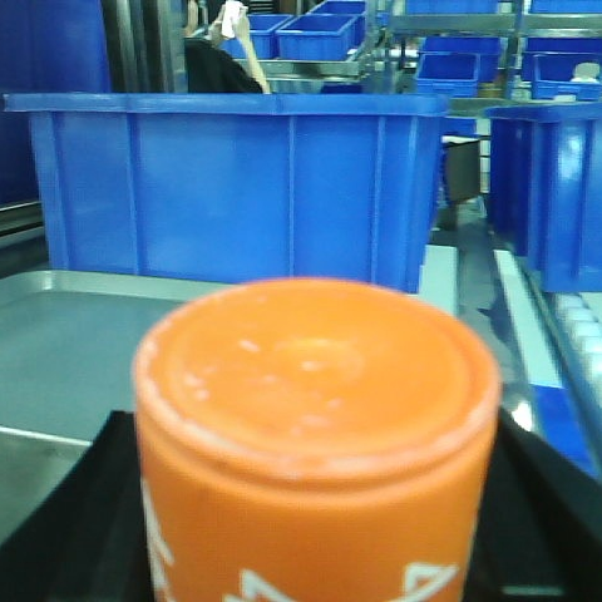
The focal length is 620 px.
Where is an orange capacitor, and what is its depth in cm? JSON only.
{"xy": [316, 415], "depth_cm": 7.6}
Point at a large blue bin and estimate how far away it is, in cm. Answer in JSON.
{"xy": [228, 188], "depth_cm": 49.9}
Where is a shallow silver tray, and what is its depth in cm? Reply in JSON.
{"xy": [10, 353], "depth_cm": 41.3}
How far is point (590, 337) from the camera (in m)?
0.46
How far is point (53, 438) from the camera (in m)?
0.27
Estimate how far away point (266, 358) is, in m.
0.09
